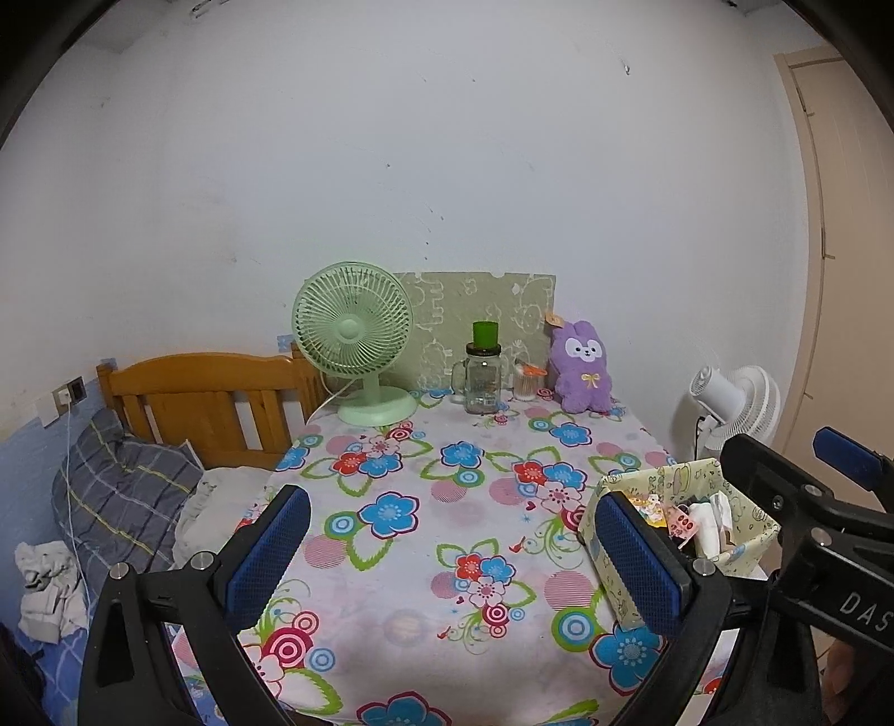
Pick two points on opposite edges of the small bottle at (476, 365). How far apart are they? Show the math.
Actual size ≈ 18.9 cm
Endpoints: (476, 321), (476, 414)
Size in the image = 414 - 321 = 93 px
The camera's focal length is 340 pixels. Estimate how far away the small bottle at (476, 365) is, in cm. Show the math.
Depth = focal length * actual size / size in the image = 340 * 18.9 / 93 = 69.1 cm
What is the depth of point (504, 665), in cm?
23.7
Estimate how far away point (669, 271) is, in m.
0.73
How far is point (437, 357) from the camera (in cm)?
81.9
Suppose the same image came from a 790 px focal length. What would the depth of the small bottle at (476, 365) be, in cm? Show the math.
Depth = focal length * actual size / size in the image = 790 * 18.9 / 93 = 160.5 cm
